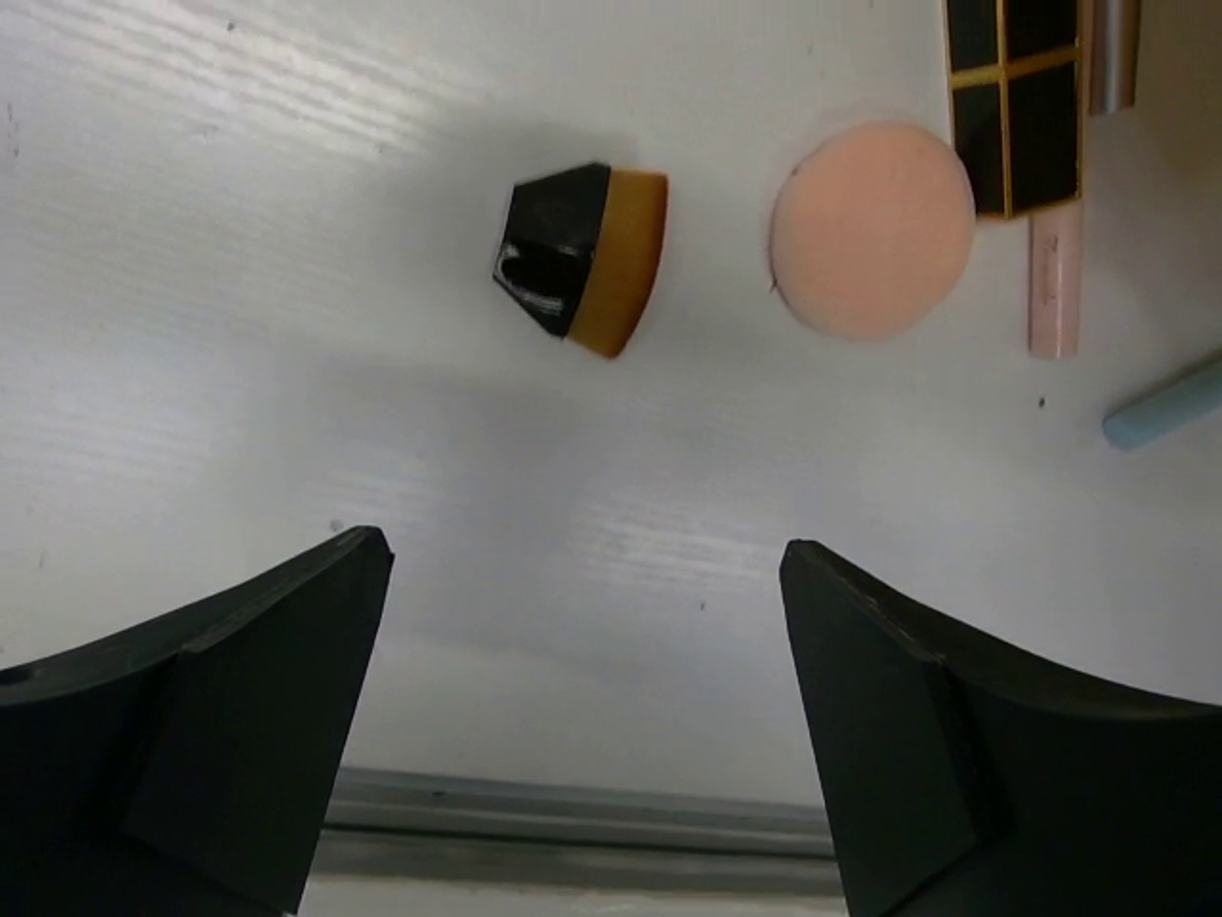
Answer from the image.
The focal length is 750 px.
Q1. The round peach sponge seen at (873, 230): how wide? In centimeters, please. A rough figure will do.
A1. 6 centimeters or so.

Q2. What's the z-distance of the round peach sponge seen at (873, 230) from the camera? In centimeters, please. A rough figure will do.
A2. Somewhere near 20 centimeters.

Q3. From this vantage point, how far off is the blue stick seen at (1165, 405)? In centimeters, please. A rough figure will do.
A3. Close to 25 centimeters.

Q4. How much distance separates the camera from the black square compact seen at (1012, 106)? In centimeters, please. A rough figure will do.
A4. Estimated at 19 centimeters.

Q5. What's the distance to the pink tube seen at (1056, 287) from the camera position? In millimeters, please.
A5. Estimated at 222 millimeters.

